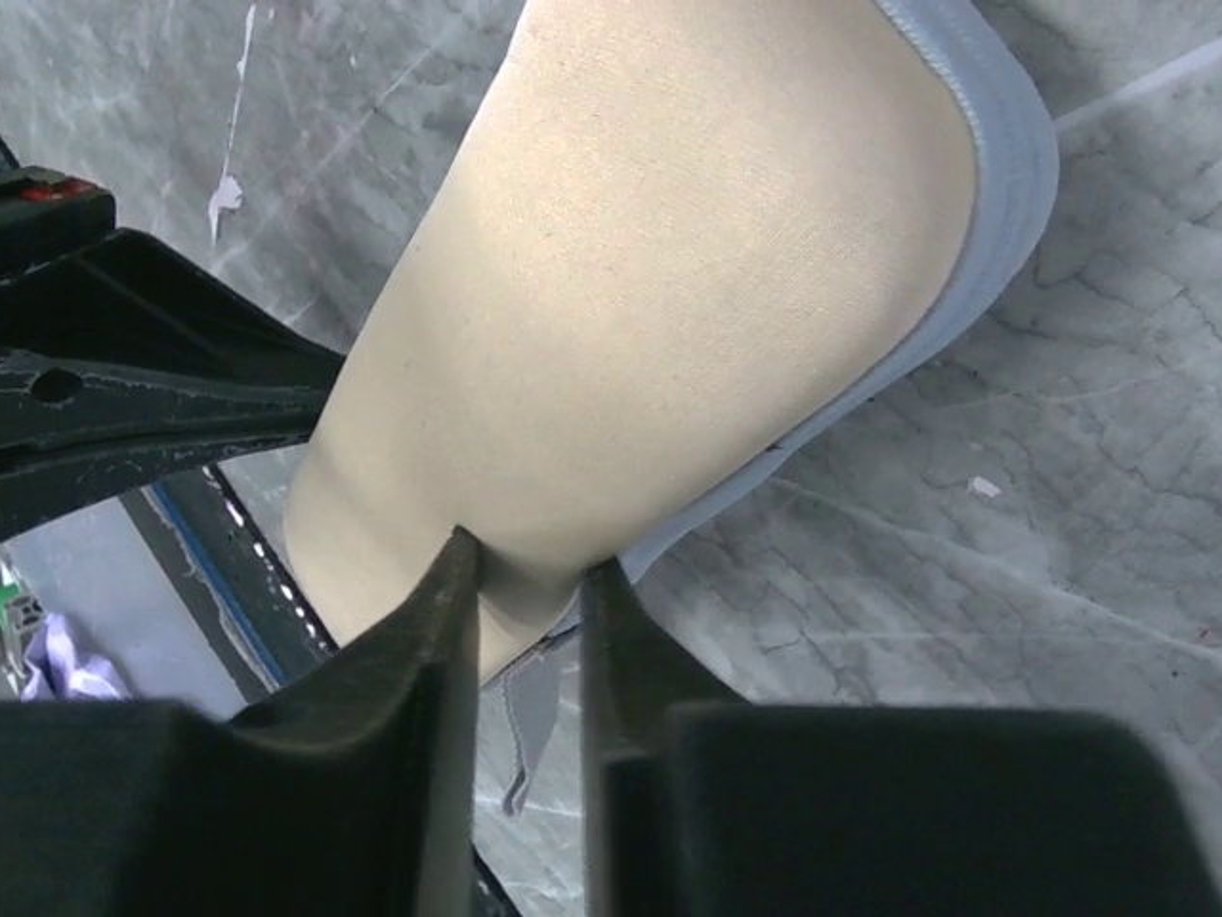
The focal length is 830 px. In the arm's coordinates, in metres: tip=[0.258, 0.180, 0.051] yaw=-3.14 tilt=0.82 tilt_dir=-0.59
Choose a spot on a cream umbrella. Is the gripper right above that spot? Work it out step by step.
Cream umbrella: at (661, 287)
Going straight down, the gripper lands at: (536, 558)
Offset right in the image ≈ 0.024 m
Offset up in the image ≈ 0.054 m
Image right, in the arm's axes = (cos(yaw), sin(yaw)) = (cos(-3.14), sin(-3.14)) = (-1.000, -0.002)
Image up, in the arm's axes = (-sin(yaw), cos(yaw)) = (0.002, -1.000)
Move = offset right · image right + offset up · image up = 0.024 · (-1.000, -0.002) + 0.054 · (0.002, -1.000) = (-0.024, -0.054) m
New position = tip + move = (0.258, 0.180) + (-0.024, -0.054) = (0.234, 0.126) m
Distance to move = √((-0.024)² + (-0.054)²) = 0.059 m
Lined up (within 0.02 m)? 0.059 ≥ 0.02, so no
